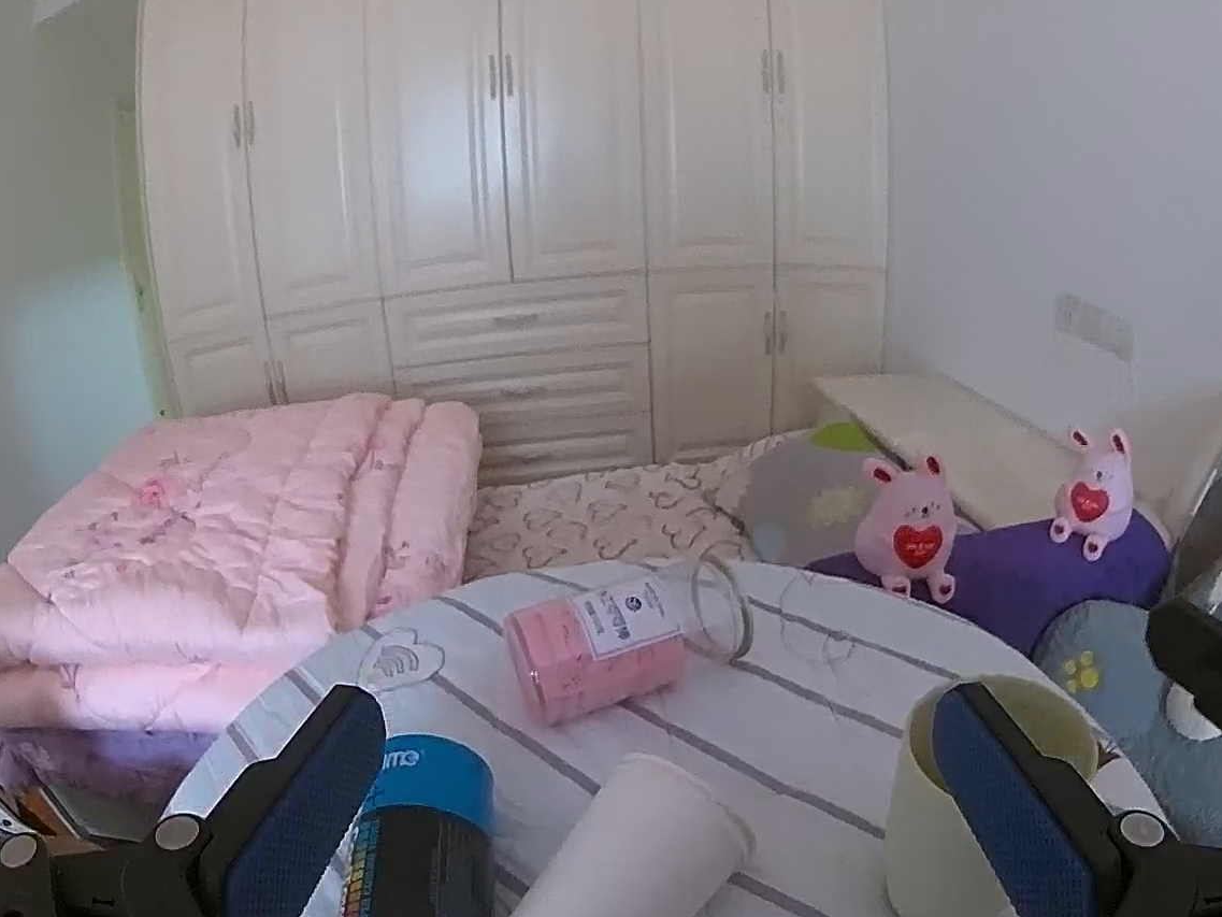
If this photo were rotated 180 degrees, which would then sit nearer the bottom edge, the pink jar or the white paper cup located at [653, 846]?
the pink jar

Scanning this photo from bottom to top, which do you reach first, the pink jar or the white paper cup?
the white paper cup

